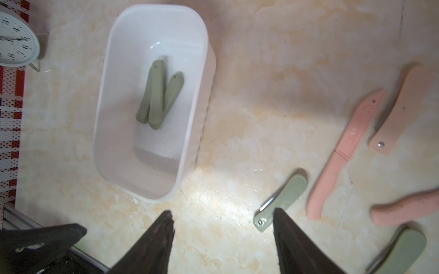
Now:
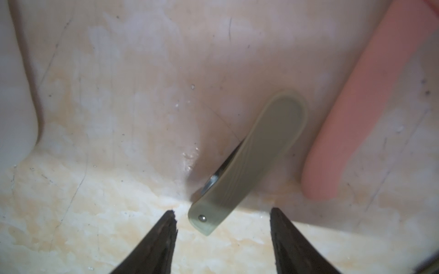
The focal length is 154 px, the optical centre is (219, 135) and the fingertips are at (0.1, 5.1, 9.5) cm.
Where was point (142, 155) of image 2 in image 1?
[234, 188]
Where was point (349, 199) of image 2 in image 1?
[328, 223]
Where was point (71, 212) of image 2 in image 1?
[186, 211]
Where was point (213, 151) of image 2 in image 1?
[268, 191]
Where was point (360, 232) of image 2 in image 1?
[335, 242]
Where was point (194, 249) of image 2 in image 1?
[249, 243]
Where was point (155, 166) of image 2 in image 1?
[239, 194]
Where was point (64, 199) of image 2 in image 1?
[186, 204]
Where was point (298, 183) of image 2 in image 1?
[305, 211]
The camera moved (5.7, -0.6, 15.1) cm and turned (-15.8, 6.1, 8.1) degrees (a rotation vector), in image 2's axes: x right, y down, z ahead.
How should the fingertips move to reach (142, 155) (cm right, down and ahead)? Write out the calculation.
Same point in image 1: (234, 188)
Lens distortion: small
Corrected for the turn = (234, 188) rotated by (15.8, -6.1, -8.1) degrees = (221, 142)
Parallax in x = 221 - 142 = 79 px
Pixels from centre = 221 - 219 = 2 px
Depth = (focal length · move right - pixels from centre · move ahead) / parallax = (154 · 5.7 - 2 · 15.1) / 79 = (877.8 - 30.2) / 79 = 847.6 / 79 = 10.7 cm
Right of the camera = (x - centre x) · depth / focal length = (142 - 219) · 10.7 / 154 = -5.3 cm
Down from the camera = (y - centre y) · depth / focal length = (155 - 135) · 10.7 / 154 = 1.4 cm
From the fingertips = (right, down, depth) - fingertips = (-5.3, 1.4, 10.7) - (0.1, 5.1, 9.5) = (-5.4, -3.7, 1.2) cm
If I closed now, would that point be between the fingertips? no
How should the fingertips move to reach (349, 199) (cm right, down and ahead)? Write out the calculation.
Same point in image 1: (328, 223)
Lens distortion: small
Corrected for the turn = (328, 223) rotated by (15.8, -6.1, -8.1) degrees = (303, 158)
Parallax in x = 303 - 349 = -46 px
Pixels from centre = 303 - 219 = 84 px
Depth = (focal length · move right - pixels from centre · move ahead) / parallax = (154 · 5.7 - 84 · 15.1) / (-46) = (877.8 - 1268.4) / (-46) = -390.6 / (-46) = 8.5 cm
Right of the camera ≈ 7.2 cm
Down from the camera ≈ 3.3 cm
From the fingertips = (right, down, depth) - fingertips = (7.2, 3.3, 8.5) - (0.1, 5.1, 9.5) = (7.1, -1.8, -1.0) cm
If I closed now, would that point be between the fingertips? no
